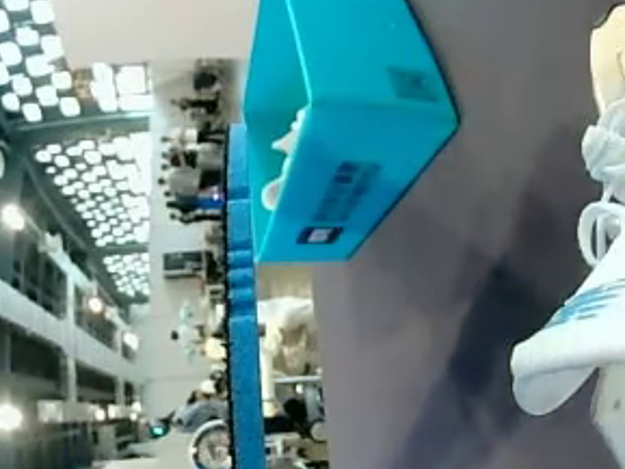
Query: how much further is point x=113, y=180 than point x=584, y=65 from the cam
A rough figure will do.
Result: Roughly 7.4 m
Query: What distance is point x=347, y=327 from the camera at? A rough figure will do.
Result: Roughly 0.7 m
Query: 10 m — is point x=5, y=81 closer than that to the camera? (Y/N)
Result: Y
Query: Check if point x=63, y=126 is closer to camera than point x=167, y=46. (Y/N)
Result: N
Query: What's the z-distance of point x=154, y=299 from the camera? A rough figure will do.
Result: Roughly 7.4 m
